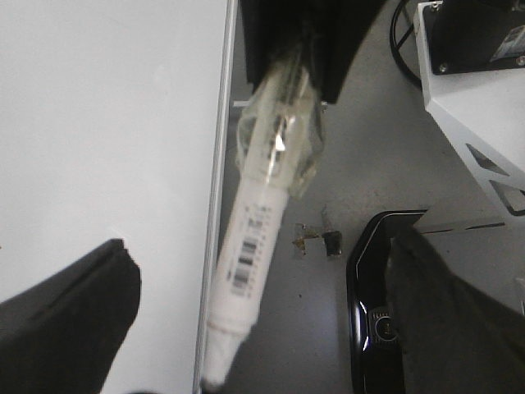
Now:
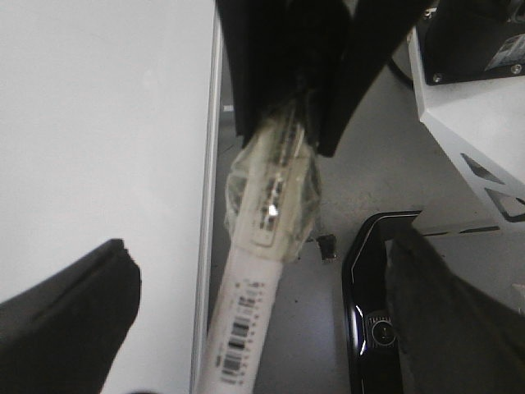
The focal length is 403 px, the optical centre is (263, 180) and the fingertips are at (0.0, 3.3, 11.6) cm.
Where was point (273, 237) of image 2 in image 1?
[280, 168]
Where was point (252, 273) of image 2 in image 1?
[260, 199]
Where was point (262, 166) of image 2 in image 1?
[270, 104]
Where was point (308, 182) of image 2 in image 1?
[313, 125]
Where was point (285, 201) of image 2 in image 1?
[290, 136]
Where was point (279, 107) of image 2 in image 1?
[286, 49]
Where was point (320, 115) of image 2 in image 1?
[323, 62]
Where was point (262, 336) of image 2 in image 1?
[267, 260]
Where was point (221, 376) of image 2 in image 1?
[232, 288]
